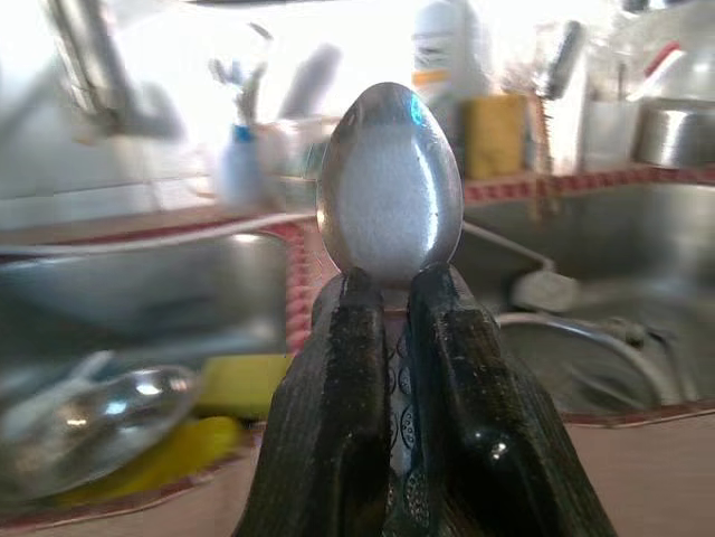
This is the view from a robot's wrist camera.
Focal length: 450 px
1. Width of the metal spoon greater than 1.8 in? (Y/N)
N.
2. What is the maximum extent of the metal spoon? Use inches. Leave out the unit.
2.1
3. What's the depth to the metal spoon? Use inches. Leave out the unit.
4.2
